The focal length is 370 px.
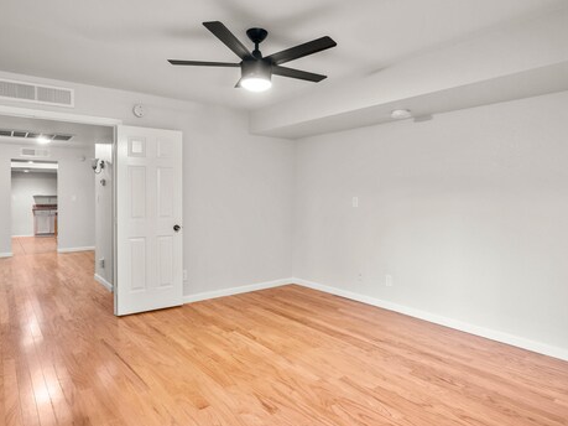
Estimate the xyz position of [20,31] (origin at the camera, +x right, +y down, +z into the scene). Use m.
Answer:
(-1.91, -1.31, 2.66)

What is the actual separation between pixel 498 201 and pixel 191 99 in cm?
360

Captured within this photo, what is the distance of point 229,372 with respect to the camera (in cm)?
285

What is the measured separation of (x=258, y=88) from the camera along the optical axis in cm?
271

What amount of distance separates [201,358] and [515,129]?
3415 mm

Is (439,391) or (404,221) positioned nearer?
(439,391)

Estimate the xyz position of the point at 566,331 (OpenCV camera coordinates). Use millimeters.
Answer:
(2353, 983, 3033)

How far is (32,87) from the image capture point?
3609mm

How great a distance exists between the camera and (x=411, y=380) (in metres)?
2.69

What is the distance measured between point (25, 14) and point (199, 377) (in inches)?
109

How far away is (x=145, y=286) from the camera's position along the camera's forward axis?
4.29 m

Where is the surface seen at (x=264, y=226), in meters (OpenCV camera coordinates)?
(-0.29, 0.19, 5.41)

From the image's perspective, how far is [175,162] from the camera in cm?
442

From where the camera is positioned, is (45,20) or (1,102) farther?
(1,102)

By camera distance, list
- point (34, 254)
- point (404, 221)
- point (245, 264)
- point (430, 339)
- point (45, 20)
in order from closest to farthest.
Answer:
point (45, 20) < point (430, 339) < point (404, 221) < point (245, 264) < point (34, 254)

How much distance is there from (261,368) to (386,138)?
9.61 feet

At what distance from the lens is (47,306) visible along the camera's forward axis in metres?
4.53

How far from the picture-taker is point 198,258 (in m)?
4.80

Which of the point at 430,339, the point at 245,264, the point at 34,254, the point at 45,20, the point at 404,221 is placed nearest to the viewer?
the point at 45,20

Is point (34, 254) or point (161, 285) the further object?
point (34, 254)

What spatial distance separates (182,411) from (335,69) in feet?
9.81

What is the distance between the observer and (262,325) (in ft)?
12.7

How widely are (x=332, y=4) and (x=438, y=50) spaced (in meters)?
1.12
